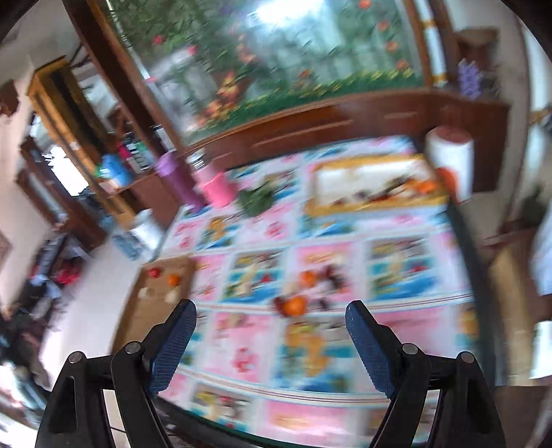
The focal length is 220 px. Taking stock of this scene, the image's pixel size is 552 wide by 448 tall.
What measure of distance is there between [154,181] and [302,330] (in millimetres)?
1686

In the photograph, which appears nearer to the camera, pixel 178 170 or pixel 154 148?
pixel 178 170

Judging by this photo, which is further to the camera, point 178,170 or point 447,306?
point 178,170

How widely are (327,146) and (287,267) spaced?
443 mm

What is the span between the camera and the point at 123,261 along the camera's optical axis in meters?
2.285

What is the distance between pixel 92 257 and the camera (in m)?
2.871

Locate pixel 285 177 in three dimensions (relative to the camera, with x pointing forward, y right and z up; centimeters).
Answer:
(66.0, 2.8, 13.8)

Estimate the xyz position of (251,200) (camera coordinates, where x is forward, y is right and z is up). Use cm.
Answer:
(58.5, -6.4, 6.4)

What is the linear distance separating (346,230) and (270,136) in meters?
1.118

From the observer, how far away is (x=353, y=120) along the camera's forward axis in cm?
120.7

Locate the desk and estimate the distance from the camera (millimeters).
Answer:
(400, 317), 284 millimeters

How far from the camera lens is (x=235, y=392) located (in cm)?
28.3

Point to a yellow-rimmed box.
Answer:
[375,183]

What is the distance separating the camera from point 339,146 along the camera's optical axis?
64.9cm

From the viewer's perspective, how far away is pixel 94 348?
143.2 centimetres

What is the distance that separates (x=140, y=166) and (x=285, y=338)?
6.612 feet

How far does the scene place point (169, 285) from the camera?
20.40 inches

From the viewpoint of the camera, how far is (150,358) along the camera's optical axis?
0.061 metres

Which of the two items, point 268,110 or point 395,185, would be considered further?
point 268,110
